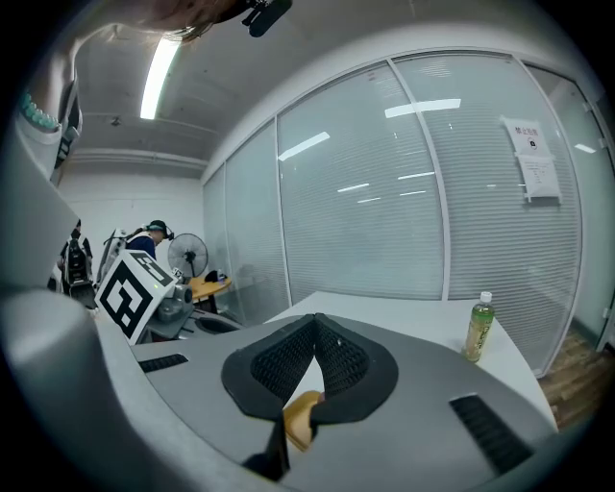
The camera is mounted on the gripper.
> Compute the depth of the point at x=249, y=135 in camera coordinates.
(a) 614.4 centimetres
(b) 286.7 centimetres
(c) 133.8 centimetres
(c) 133.8 centimetres
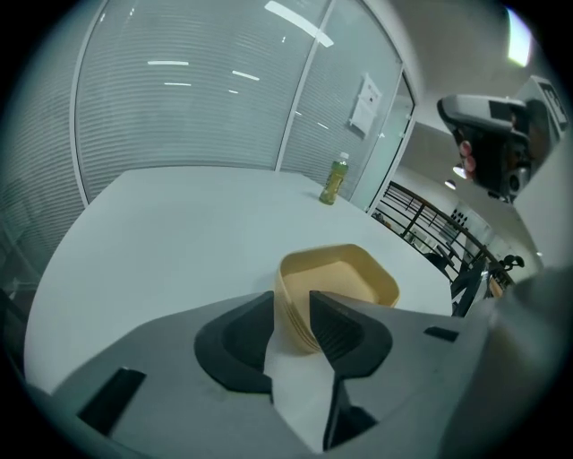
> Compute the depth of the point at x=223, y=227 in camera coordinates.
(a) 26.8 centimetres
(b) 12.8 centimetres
(a) 26.8 centimetres
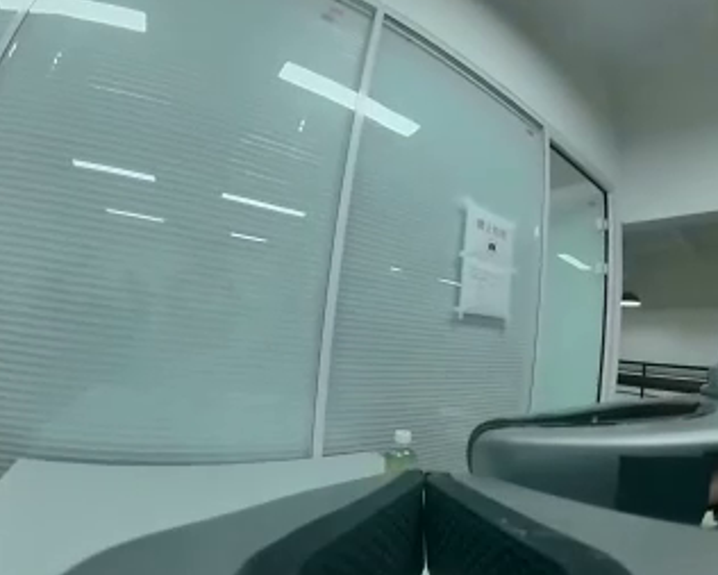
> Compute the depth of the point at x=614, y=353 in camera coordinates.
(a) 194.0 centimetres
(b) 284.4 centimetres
(a) 194.0 centimetres
